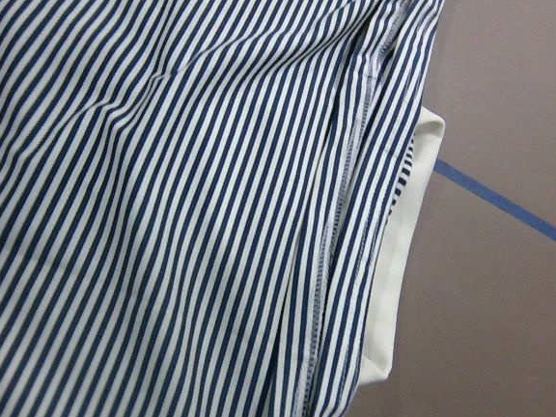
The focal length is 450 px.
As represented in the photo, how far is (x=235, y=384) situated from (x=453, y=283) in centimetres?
15.0

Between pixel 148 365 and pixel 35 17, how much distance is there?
7.39 inches

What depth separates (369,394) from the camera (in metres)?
0.243

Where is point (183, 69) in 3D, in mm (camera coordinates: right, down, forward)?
(-52, -77, 247)

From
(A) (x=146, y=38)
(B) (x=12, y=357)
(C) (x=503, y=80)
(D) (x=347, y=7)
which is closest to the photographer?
(B) (x=12, y=357)

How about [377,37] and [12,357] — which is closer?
[12,357]

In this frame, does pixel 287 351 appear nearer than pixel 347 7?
Yes

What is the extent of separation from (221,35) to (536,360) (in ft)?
0.925

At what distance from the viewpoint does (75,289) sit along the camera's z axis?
20.6 centimetres

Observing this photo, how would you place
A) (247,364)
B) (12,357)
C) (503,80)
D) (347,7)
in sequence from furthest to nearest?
(503,80)
(347,7)
(247,364)
(12,357)

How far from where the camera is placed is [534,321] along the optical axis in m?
0.293

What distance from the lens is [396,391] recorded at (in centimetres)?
24.9

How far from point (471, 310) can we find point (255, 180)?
0.158m

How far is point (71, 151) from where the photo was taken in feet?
0.722

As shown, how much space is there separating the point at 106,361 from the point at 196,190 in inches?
3.64

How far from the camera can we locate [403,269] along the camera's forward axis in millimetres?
270

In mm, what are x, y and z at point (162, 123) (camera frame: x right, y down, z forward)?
(-61, -45, 236)

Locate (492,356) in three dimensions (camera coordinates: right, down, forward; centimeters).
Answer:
(13.2, 9.1, 27.5)

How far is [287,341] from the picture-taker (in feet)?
0.731

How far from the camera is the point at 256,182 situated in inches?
9.57

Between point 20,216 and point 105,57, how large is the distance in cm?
9.6

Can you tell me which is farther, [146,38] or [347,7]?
[347,7]

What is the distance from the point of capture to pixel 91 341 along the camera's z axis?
0.202 meters
